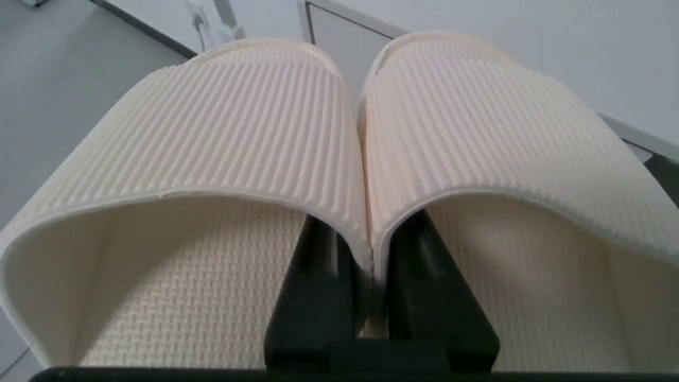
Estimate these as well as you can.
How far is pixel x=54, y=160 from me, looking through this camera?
1.189 m.

